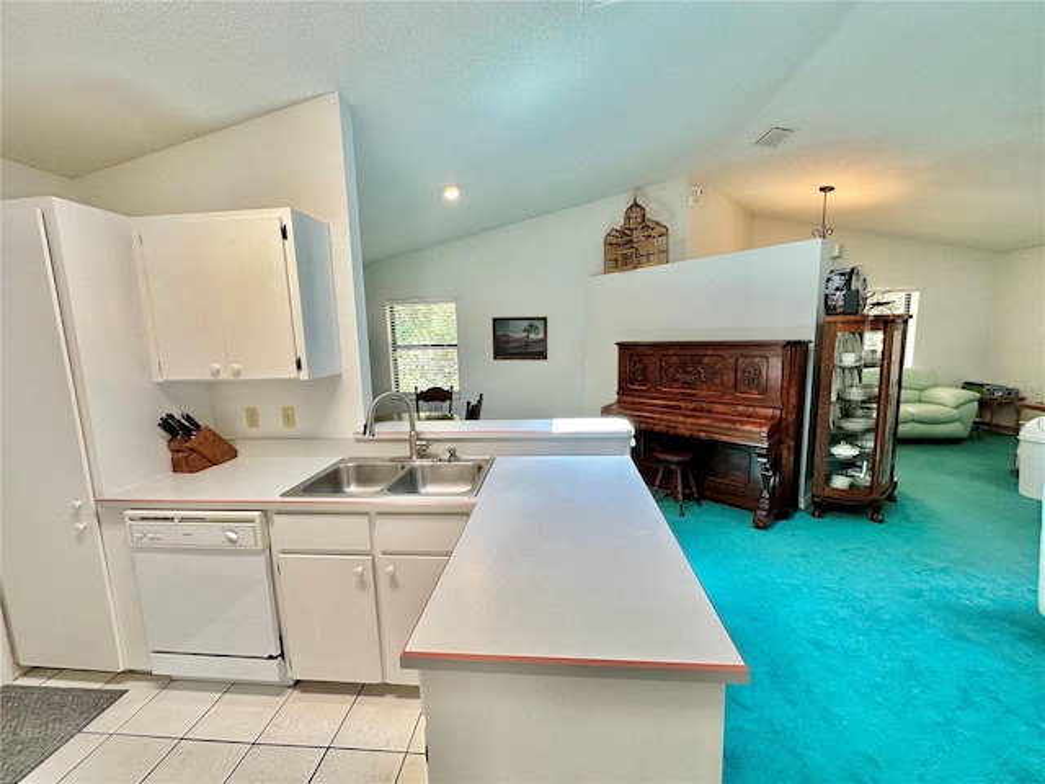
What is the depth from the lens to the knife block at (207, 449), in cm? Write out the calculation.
Edges: (171, 469), (235, 447)
Physical span parallel to the image plane ≈ 33.1 cm
Span in the image = √((235 - 171)² + (469 - 447)²) = 68 px
Focal length ≈ 430 px
Depth = focal length · physical span / span in the image = 430 · 33.1 / 68 = 209.3 cm
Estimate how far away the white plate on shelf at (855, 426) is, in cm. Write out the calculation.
Edges: (836, 425), (875, 425)
Physical span parallel to the image plane ≈ 30.4 cm
Span in the image = 875 - 836 = 39 px
Depth = focal length · physical span / span in the image = 430 · 30.4 / 39 = 335.2 cm
